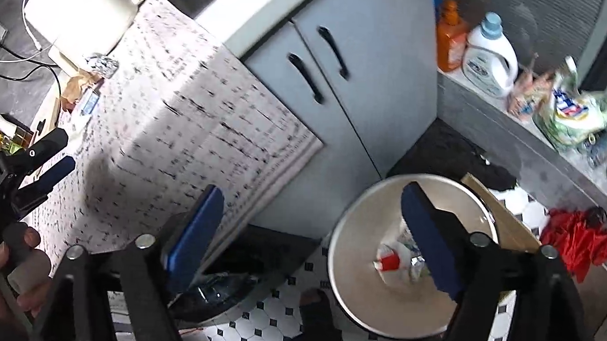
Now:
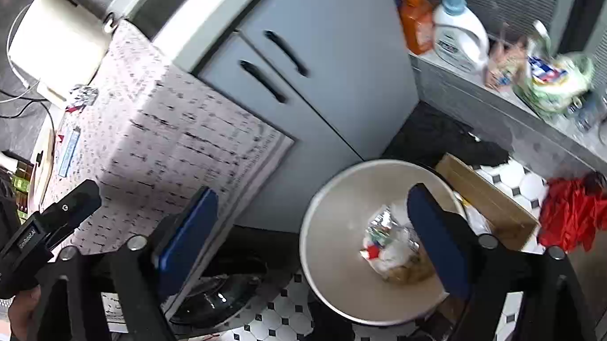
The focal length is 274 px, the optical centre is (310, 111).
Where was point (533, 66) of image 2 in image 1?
[558, 99]
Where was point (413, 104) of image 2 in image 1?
[430, 120]
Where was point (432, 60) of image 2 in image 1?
[458, 80]
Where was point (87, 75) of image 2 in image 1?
[107, 45]
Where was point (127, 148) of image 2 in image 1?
[154, 132]
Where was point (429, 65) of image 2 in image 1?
[454, 83]
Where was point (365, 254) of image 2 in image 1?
[378, 266]
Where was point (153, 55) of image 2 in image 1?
[196, 33]
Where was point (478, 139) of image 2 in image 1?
[488, 162]
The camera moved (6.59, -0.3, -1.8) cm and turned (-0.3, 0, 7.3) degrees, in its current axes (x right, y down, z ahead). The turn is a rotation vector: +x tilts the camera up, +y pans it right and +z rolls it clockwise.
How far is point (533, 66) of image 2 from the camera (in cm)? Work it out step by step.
Same point in image 1: (558, 99)
Lens distortion: too large to triangulate
Depth by eye ≈ 45.7 cm
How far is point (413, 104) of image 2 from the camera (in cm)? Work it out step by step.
Same point in image 1: (430, 120)
Lens distortion: too large to triangulate
Depth by eye ≈ 96.6 cm
